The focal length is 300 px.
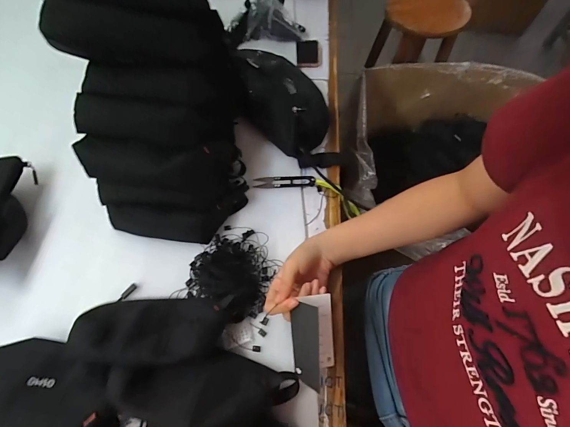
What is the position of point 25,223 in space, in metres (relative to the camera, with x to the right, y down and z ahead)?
(-0.407, 0.016, 0.467)

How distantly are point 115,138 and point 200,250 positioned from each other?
0.19 metres

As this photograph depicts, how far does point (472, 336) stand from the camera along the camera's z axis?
10.11 inches

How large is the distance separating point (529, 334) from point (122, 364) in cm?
37.0

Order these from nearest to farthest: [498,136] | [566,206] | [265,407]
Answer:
1. [566,206]
2. [498,136]
3. [265,407]

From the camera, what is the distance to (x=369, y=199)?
653 mm

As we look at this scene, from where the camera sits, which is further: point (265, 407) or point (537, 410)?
point (265, 407)

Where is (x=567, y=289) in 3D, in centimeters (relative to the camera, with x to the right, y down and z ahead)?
(18.7, 5.0, 19.7)

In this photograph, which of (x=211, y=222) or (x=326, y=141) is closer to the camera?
(x=211, y=222)

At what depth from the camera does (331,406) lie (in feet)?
1.20

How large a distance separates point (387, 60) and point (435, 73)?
0.52m

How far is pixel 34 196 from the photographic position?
50.0 centimetres

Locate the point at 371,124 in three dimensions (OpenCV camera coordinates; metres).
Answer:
(0.302, -0.311, 1.034)

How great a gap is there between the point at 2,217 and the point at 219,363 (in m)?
0.38

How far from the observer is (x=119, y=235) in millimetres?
459

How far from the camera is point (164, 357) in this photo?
1.054 feet

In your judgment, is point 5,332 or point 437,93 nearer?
point 5,332

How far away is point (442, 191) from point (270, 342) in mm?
294

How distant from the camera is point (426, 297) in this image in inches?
13.67

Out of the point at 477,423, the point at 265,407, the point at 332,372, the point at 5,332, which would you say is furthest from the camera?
the point at 5,332

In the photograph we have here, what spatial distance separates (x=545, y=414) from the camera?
19.9 cm

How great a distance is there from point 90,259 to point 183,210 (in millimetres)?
171

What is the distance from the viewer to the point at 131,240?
0.46m
